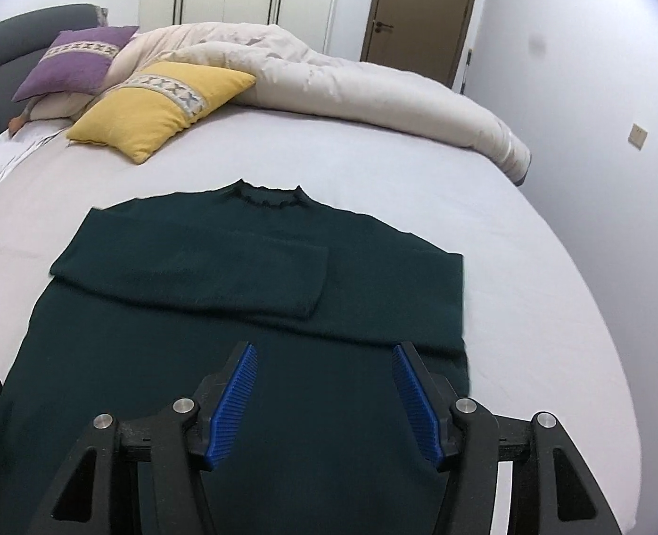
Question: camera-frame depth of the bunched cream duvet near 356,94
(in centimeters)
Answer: 64.1

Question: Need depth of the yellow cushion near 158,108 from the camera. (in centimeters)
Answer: 49.5

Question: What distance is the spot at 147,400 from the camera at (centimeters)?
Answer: 16.1

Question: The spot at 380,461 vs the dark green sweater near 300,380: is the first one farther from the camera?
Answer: nope

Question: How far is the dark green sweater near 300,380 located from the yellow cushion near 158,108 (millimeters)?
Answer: 638

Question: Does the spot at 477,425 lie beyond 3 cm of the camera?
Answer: yep

